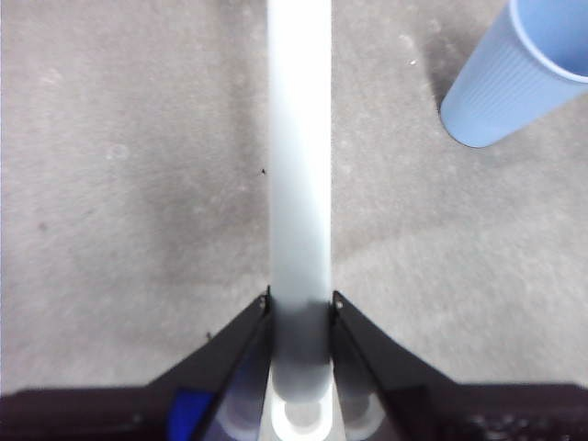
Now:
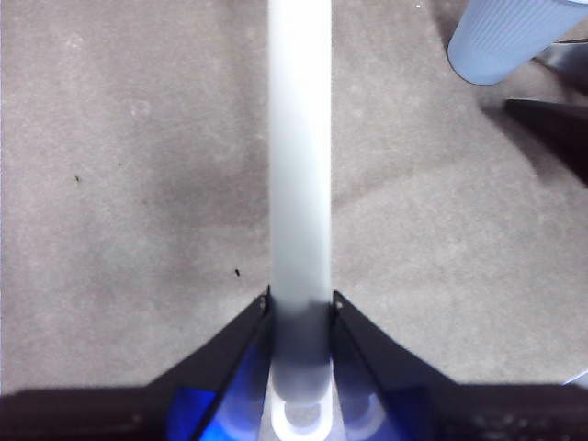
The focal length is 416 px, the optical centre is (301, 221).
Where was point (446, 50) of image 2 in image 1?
[438, 108]
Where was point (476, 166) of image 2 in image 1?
[464, 230]
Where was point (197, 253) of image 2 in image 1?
[166, 314]
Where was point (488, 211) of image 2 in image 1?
[475, 279]
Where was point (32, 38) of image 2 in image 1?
[6, 70]
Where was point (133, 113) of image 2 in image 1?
[109, 157]
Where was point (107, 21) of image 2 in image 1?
[89, 58]
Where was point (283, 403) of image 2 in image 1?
moved
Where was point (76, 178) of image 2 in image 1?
[40, 226]
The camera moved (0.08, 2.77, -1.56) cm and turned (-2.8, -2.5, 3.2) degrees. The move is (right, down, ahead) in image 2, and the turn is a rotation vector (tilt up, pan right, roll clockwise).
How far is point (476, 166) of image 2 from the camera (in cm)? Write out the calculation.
Same point in image 1: (464, 230)
Lens distortion: small
Without the rotation = (464, 230) rotated by (2.8, 2.5, -3.2) degrees = (485, 200)
Disparity in y = 200 - 166 = 34 px
Pixels from centre = 200 - 221 = -21 px
Depth = (focal length * move down - pixels from centre * move ahead) / disparity = (416 * 2.77 - (-21) * (-1.56)) / 34 = (1152.32 - 32.76) / 34 = 1119.56 / 34 = 32.9 cm
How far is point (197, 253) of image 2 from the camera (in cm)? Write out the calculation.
Same point in image 1: (166, 314)
Lens distortion: small
Without the rotation = (166, 314) rotated by (2.8, 2.5, -3.2) degrees = (192, 299)
Disparity in y = 299 - 253 = 46 px
Pixels from centre = 299 - 221 = 78 px
Depth = (focal length * move down - pixels from centre * move ahead) / disparity = (416 * 2.77 - 78 * (-1.56)) / 46 = (1152.32 - (-121.68)) / 46 = 1274 / 46 = 27.7 cm
